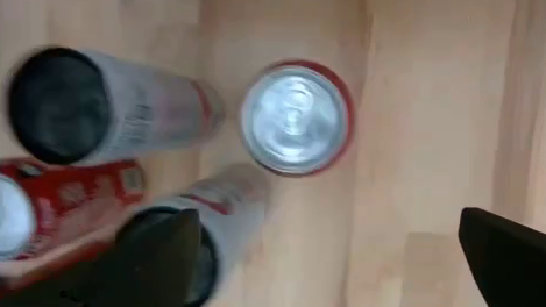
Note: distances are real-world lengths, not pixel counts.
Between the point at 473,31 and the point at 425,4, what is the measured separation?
0.043 m

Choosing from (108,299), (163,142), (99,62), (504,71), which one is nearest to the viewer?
(108,299)

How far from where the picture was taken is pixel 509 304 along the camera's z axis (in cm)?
8.3

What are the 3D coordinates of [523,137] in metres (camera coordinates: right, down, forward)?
(0.201, -0.013, 0.288)

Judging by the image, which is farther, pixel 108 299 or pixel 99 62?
pixel 99 62

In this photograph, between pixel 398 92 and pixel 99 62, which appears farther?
pixel 398 92

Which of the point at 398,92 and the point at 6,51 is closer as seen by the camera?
the point at 398,92

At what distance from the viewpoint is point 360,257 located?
319 millimetres

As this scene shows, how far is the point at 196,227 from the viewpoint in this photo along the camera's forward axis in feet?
0.353

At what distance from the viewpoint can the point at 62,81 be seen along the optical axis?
18.2 centimetres

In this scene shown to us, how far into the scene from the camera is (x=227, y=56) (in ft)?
1.049

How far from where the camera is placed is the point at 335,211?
0.318 meters

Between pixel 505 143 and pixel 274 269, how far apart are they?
0.220m

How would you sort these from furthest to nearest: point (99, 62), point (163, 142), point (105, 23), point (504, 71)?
1. point (105, 23)
2. point (504, 71)
3. point (163, 142)
4. point (99, 62)

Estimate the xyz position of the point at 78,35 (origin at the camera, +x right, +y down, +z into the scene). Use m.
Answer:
(-0.169, -0.103, 0.339)

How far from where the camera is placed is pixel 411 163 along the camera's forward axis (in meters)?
0.304

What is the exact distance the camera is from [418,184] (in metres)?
0.305

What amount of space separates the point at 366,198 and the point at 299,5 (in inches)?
6.61

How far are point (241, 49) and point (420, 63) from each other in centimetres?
14.7

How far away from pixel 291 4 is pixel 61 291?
0.942 feet

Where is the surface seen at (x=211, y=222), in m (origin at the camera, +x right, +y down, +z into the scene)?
(-0.029, 0.033, 0.183)

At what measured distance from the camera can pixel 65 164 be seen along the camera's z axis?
0.187 metres

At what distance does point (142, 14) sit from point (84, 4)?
0.054 metres
